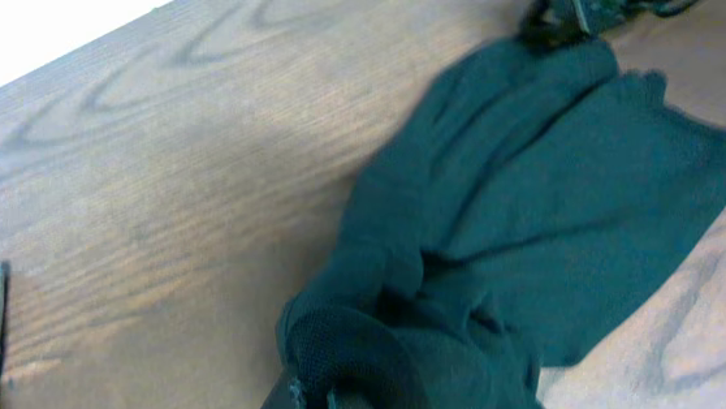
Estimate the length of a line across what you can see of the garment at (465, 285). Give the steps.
Physical size ≈ 19.7 cm
Opposite edges: (345, 211), (581, 357)
Apparent size = √((581 − 345)² + (357 − 211)²) = 278 px
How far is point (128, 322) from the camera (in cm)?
34.8
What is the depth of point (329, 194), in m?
0.37
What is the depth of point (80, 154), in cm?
42.4
